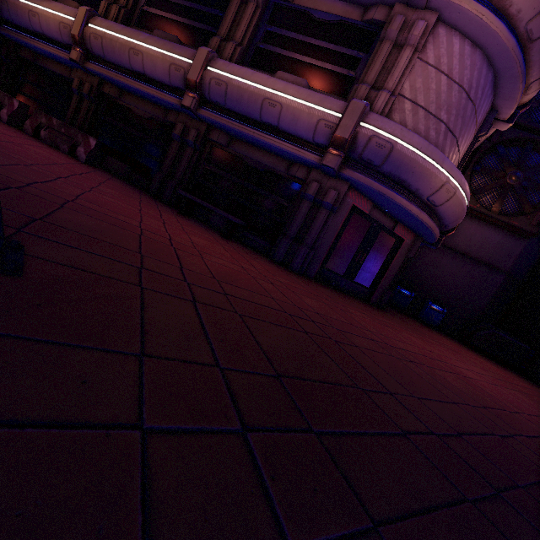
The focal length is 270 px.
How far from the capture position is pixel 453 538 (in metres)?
1.20

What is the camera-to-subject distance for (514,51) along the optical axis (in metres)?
6.99

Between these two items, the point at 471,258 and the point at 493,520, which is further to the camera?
the point at 471,258

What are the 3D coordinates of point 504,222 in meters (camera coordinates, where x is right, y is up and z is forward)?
(11.17, 2.27, 12.88)

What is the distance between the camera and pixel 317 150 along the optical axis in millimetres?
7473

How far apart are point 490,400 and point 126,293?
5374 millimetres

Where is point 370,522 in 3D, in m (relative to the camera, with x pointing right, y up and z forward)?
(0.40, -1.01, 1.08)

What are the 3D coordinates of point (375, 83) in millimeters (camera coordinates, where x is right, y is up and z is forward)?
(2943, 5194, 7504)

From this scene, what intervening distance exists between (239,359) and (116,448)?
95 centimetres

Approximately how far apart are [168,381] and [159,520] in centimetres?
58

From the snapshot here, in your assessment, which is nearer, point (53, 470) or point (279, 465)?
point (53, 470)

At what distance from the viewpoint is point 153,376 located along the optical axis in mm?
1268

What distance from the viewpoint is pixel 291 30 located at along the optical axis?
8469 millimetres

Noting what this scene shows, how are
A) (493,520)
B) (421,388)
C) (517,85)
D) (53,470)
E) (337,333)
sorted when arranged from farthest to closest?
(517,85), (337,333), (421,388), (493,520), (53,470)

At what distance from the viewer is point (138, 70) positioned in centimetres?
885

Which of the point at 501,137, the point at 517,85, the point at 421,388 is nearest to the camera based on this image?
the point at 421,388

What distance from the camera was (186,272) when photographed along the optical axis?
9.86 feet

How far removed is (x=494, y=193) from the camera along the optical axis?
43.3 ft

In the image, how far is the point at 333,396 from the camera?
75.7 inches

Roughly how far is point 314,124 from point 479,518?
7642 mm

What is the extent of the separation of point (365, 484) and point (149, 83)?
1143cm

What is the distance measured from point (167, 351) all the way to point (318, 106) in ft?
24.7
